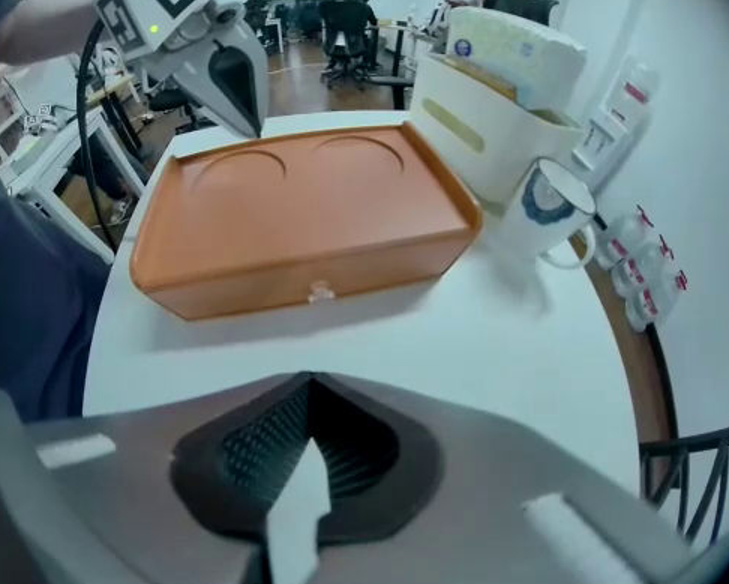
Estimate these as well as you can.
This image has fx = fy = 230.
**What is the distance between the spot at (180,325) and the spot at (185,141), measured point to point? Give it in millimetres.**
roughly 302 mm

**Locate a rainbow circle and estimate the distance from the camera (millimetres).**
rainbow circle not found

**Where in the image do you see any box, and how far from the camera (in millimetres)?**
(299,210), 133 mm

